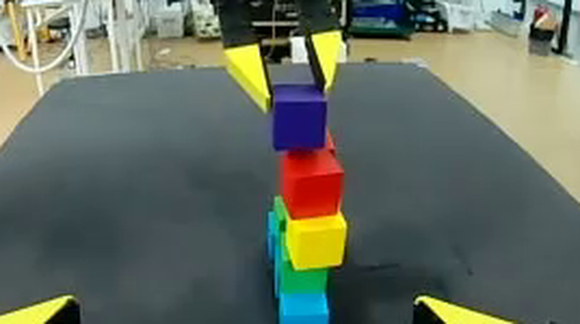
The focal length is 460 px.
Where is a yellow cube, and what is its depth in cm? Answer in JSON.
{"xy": [314, 236], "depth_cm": 26.2}
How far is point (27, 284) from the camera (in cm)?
32.6
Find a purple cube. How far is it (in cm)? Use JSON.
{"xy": [299, 104], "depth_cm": 25.1}
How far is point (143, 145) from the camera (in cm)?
54.5
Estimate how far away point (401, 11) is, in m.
4.08
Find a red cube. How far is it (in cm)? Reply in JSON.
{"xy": [314, 176], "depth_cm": 25.5}
